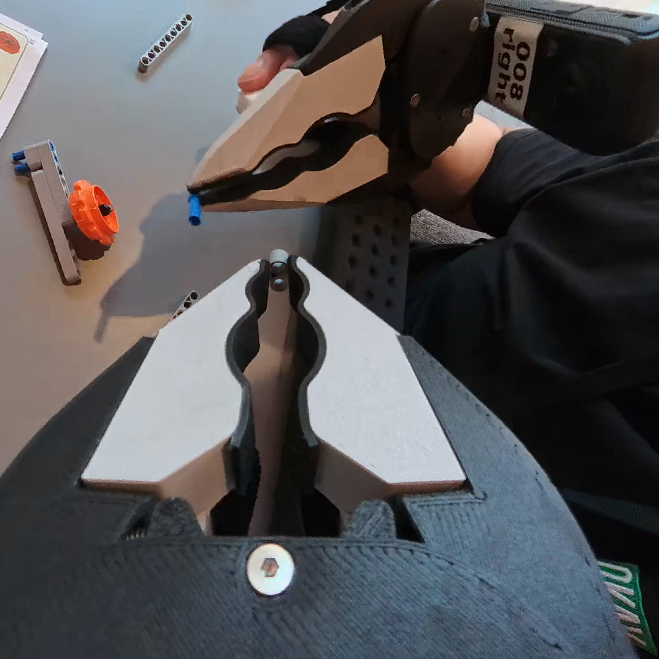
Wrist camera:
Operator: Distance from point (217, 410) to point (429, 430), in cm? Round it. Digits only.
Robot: 4
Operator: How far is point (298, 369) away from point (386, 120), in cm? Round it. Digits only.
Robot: 18
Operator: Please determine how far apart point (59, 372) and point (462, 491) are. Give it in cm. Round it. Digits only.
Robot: 23
